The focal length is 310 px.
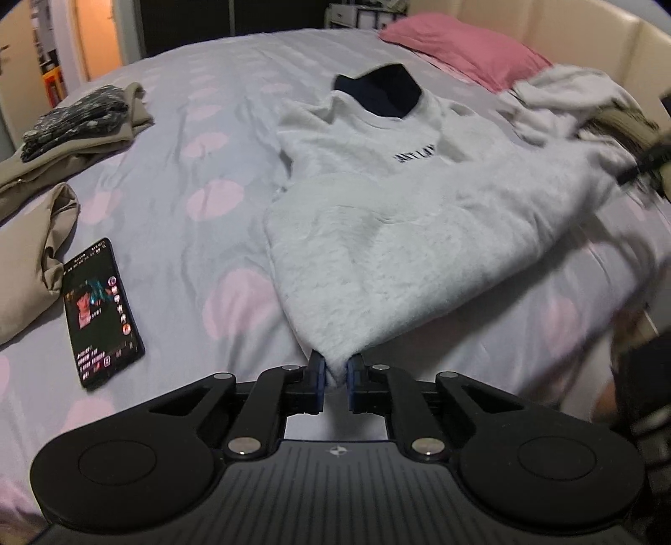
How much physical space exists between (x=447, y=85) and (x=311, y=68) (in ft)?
1.219

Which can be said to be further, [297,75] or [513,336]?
[297,75]

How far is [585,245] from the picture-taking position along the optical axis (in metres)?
0.337

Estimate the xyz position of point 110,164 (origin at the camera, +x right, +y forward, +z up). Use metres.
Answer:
(-0.373, 0.380, 0.180)

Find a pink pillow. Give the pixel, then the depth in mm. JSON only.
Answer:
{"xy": [466, 46], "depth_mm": 768}

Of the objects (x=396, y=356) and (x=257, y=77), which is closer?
(x=396, y=356)

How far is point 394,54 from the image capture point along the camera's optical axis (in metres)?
0.882

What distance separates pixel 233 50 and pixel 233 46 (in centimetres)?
12.1

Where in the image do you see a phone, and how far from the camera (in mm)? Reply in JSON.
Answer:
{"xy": [103, 312], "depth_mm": 228}

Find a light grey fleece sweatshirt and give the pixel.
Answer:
[403,235]

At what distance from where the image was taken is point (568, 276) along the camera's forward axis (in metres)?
0.299

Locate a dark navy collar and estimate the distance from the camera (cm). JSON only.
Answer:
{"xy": [384, 94], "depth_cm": 44.7}

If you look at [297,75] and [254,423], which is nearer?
[254,423]

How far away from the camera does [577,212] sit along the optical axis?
0.255m

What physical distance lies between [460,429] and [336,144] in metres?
0.332

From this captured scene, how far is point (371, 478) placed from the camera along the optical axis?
0.164 feet

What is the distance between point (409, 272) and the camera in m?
0.184

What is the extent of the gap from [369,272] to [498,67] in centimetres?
97.5

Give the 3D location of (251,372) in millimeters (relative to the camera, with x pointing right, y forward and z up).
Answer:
(-66, 221, -74)

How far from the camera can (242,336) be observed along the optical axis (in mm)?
237

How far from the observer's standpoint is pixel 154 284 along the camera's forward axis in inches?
10.29
